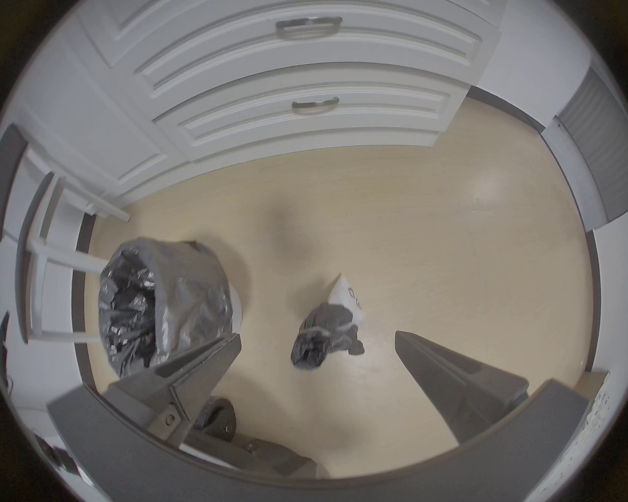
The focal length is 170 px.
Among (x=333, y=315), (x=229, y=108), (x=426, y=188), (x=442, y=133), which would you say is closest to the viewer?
(x=333, y=315)

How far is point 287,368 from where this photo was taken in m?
0.337

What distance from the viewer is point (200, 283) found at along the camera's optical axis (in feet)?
0.670

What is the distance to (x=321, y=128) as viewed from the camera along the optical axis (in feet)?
1.287

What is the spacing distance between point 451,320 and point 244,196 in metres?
0.647

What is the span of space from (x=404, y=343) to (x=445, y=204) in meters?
0.504

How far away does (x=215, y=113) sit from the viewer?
0.298 m

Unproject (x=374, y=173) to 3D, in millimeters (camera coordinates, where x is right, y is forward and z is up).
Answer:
(174, 447, 225)

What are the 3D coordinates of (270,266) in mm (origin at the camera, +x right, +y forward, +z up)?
(-106, 403, -37)

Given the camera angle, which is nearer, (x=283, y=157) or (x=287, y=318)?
(x=287, y=318)

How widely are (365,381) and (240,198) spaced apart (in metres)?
0.577

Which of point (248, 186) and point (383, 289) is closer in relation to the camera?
point (383, 289)

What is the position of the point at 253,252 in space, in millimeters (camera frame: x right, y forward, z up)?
(-153, 416, -3)

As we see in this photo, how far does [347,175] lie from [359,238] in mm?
190

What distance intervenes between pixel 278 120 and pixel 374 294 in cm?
48.4

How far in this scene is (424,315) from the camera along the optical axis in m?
0.342

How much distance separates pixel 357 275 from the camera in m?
0.381

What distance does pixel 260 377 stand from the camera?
334 mm

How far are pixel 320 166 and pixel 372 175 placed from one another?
0.153 m

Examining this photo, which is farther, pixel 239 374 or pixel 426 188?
pixel 426 188

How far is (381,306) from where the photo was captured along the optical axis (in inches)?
14.10

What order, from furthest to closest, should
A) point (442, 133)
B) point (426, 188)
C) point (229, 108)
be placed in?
point (442, 133) > point (426, 188) > point (229, 108)

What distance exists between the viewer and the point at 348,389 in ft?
1.025
